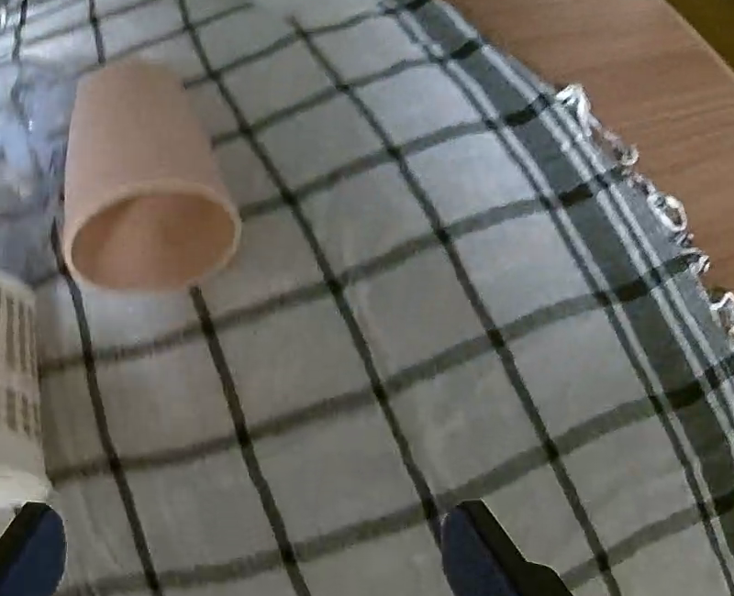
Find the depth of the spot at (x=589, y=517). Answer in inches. Its depth is about 8.4 in.
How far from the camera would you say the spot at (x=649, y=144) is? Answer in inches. 11.9 in from the camera.
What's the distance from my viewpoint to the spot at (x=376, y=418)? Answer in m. That's 0.230 m.
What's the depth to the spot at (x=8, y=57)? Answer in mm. About 330 mm from the camera.
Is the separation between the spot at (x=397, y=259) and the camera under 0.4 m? yep
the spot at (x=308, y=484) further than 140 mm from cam yep
